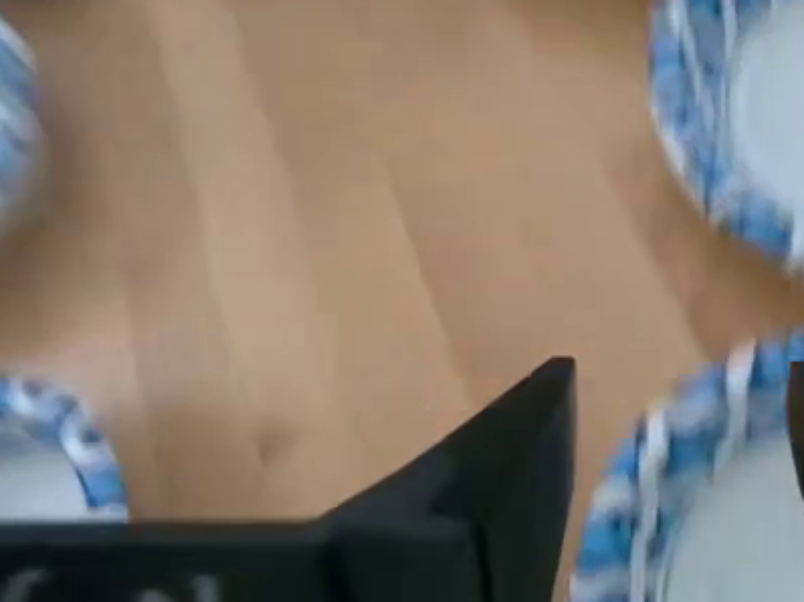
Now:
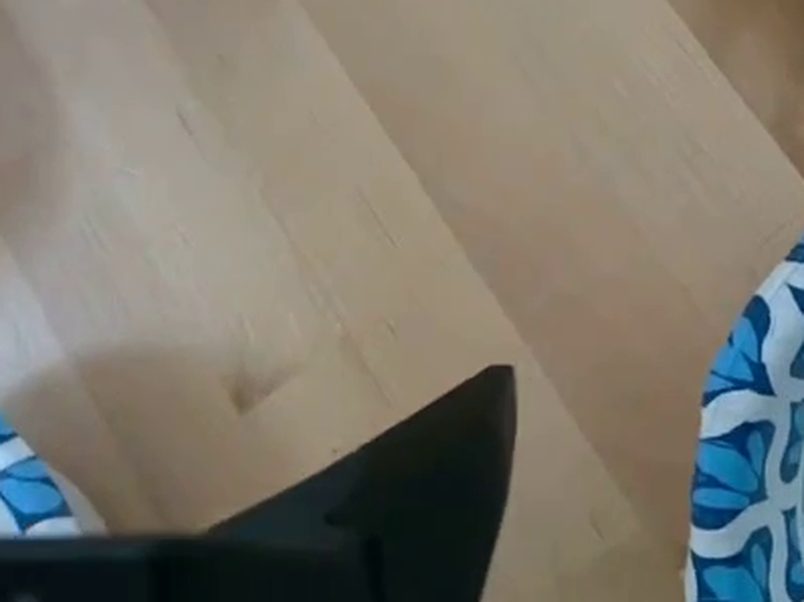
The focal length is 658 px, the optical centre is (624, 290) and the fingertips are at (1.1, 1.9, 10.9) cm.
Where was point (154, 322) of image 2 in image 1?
[214, 381]
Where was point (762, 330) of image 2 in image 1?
[641, 447]
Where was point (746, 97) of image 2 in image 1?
[675, 290]
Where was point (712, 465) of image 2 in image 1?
[590, 538]
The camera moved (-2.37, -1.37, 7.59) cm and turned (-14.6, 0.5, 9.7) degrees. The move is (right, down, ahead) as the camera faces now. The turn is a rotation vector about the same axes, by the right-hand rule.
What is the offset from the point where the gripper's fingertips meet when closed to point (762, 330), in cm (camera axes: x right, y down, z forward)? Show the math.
Match in image 1: (641, 447)
Lens distortion: small
Without the rotation = (641, 447) rotated by (14.6, -0.5, -9.7) degrees = (646, 273)
Parallax in x = 646 - 762 = -116 px
Pixels from centre = 646 - 624 = 22 px
Depth = (focal length × move right - pixels from centre × move ahead) / parallax = (658 × (-2.37) - 22 × 7.59) / (-116) = (-1559.46 - 166.98) / (-116) = -1726.44 / (-116) = 14.9 cm
Right of the camera = (x - centre x) × depth / focal length = (762 - 624) × 14.9 / 658 = 3.1 cm
Down from the camera = (y - centre y) × depth / focal length = (330 - 290) × 14.9 / 658 = 0.9 cm
Offset = (right, down, depth) - fingertips = (3.1, 0.9, 14.9) - (1.1, 1.9, 10.9) = (2.0, -1.0, 4.0) cm
Would closing now pinch that exact spot? no
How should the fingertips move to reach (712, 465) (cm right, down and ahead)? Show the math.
Match in image 1: (590, 538)
Lens distortion: small
Without the rotation = (590, 538) rotated by (14.6, -0.5, -9.7) degrees = (613, 363)
Parallax in y = 363 - 465 = -102 px
Pixels from centre = 363 - 290 = 73 px
Depth = (focal length × move down - pixels from centre × move ahead) / parallax = (658 × (-1.37) - 73 × 7.59) / (-102) = (-901.46 - 554.07) / (-102) = -1455.53 / (-102) = 14.3 cm
Right of the camera = (x - centre x) × depth / focal length = (712 - 624) × 14.3 / 658 = 1.9 cm
Down from the camera = (y - centre y) × depth / focal length = (465 - 290) × 14.3 / 658 = 3.8 cm
Offset = (right, down, depth) - fingertips = (1.9, 3.8, 14.3) - (1.1, 1.9, 10.9) = (0.8, 1.9, 3.4) cm
Would closing now pinch that exact spot? no
